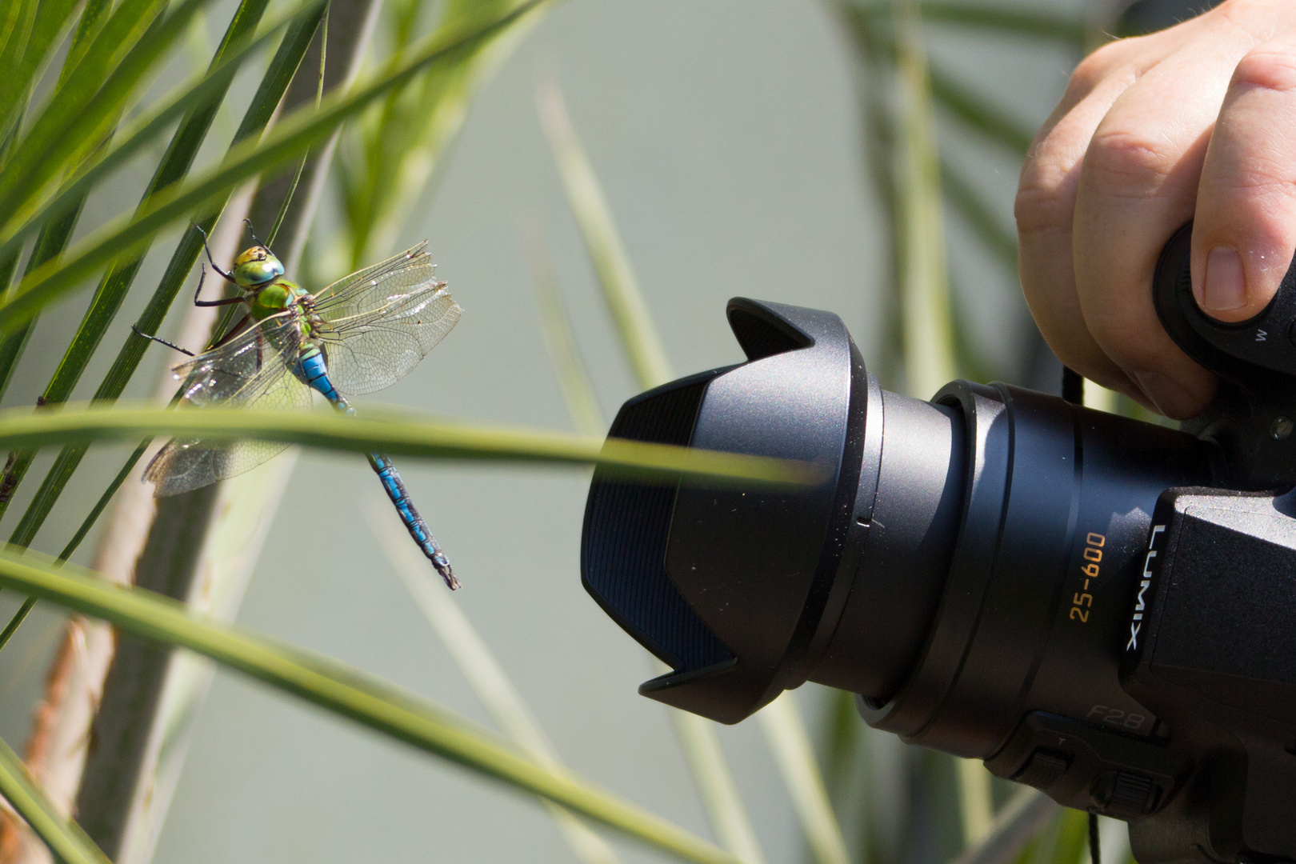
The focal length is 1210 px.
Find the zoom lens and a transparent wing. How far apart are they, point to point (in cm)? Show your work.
Zoom lens: at (888, 542), depth ≈ 26.8 cm
Transparent wing: at (234, 386), depth ≈ 27.6 cm
Difference in the image plane ≈ 15.2 cm
Depth difference = 27.6 - 26.8 = 0.8 cm
Distance = √(difference in the image plane² + depth difference²) = √(15.2² + 0.8²) = 15.2 cm
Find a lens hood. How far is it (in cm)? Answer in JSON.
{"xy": [736, 539], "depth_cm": 25.1}
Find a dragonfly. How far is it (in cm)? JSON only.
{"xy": [310, 364], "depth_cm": 29.2}
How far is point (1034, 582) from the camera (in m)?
0.266
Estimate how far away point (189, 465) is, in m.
0.254
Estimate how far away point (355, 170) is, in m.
0.385
